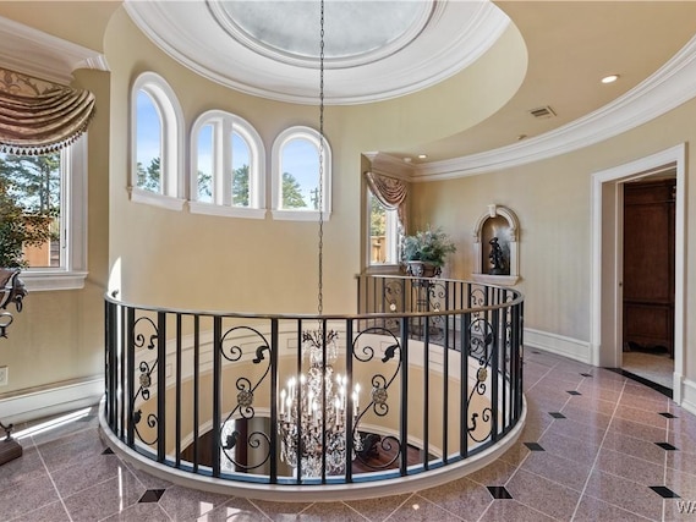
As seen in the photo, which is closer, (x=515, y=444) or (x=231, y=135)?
(x=515, y=444)

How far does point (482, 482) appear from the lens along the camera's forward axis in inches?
88.2

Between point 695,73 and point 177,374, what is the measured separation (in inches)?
181

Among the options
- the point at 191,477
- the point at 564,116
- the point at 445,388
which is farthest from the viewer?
the point at 564,116

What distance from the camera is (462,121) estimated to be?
485 centimetres

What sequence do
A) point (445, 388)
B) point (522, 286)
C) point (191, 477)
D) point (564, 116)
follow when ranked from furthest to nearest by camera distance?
point (522, 286) > point (564, 116) > point (445, 388) > point (191, 477)

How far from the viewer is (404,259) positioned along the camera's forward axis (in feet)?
21.2

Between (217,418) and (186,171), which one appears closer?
(217,418)

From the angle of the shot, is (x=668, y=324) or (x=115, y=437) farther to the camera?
(x=668, y=324)

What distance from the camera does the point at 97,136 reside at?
3227 mm

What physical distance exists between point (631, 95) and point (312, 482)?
14.8 feet

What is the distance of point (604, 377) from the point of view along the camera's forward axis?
419 centimetres

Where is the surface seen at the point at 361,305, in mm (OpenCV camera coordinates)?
(208, 694, 6016)

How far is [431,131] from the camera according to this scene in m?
5.31

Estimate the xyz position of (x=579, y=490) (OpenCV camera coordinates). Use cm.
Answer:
(130, 130, 217)

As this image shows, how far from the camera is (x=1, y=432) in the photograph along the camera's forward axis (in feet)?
8.94

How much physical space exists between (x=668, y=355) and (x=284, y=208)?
18.5 ft

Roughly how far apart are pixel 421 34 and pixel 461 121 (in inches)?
45.7

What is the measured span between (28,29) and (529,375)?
5.45 meters

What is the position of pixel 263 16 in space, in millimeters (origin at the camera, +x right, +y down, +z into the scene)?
(-900, -2601, 4029)

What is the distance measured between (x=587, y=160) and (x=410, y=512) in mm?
4555

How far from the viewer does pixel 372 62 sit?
4.87 metres

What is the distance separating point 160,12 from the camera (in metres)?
3.75
